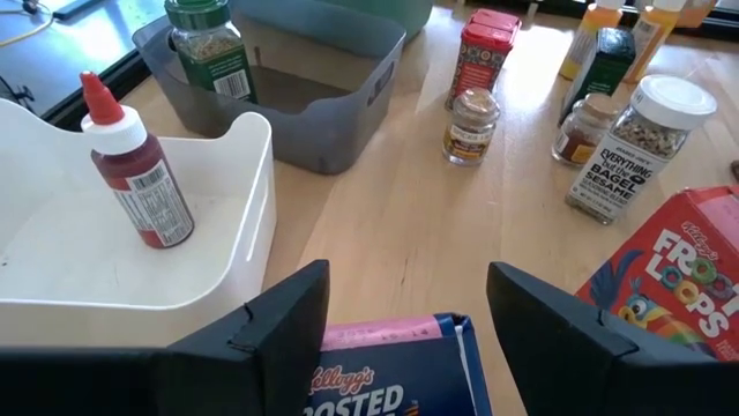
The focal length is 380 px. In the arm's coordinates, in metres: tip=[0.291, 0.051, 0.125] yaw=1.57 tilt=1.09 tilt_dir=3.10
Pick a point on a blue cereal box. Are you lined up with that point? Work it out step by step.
Blue cereal box: pixel (393, 370)
Where the gripper would land if it went straight down: (373, 407)
Offset right in the image ≈ -0.004 m
Offset up in the image ≈ -0.024 m, after correcting for the viewing angle (in raw pixels, the point is above the landing spot)
Image right, in the arm's axes = (cos(yaw), sin(yaw)) = (cos(1.57), sin(1.57)) = (0.001, 1.000)
Image up, in the arm's axes = (-sin(yaw), cos(yaw)) = (-1.000, 0.001)
Move = offset right × image right + offset up × image up = -0.004 × (0.001, 1.000) + (-0.024) × (-1.000, 0.001) = (0.024, -0.004) m
Target = tip + move = (0.291, 0.051) + (0.024, -0.004) = (0.315, 0.047) m
Length of the move = √(0.024² + (-0.004)²) = 0.024 m
Lined up (within 0.02 m)? 0.024 ≥ 0.02, so no
